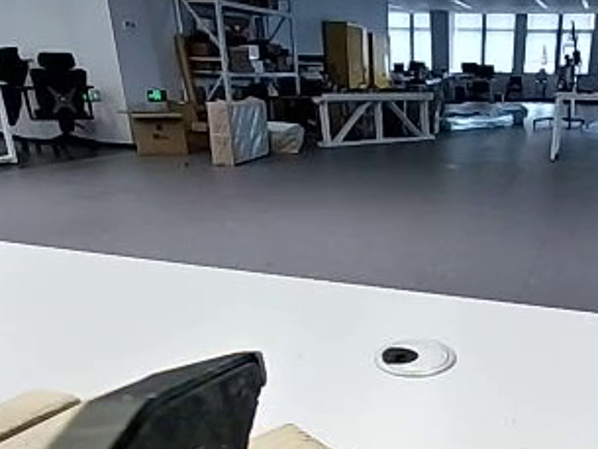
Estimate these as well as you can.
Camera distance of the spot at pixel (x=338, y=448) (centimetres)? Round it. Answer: Approx. 30 centimetres
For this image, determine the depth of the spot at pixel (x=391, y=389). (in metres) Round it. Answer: Approx. 0.36 metres
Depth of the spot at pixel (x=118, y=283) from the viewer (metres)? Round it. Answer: Approx. 0.60 metres
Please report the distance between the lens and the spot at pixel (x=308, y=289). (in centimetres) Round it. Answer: Approx. 54 centimetres
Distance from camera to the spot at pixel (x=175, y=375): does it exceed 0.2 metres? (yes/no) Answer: No
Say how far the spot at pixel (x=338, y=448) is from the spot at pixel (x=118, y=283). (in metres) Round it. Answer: Approx. 0.35 metres
